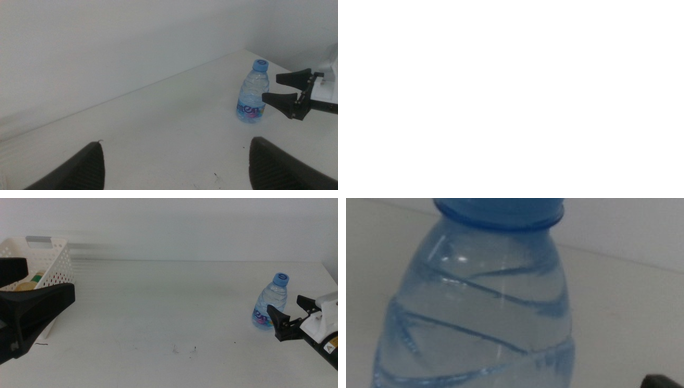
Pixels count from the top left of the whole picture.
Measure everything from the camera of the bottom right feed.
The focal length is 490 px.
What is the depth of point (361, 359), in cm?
28.1
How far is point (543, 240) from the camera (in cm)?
42.1
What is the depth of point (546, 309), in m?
0.342
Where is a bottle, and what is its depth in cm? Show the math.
Pixel: (485, 313)
Edge pixels: (391, 301), (568, 301)
Apparent size = 568 − 391 = 177 px
True size ≈ 12.6 cm
Distance = focal length × true size ÷ apparent size = 490 × 12.6 ÷ 177 = 34.9 cm
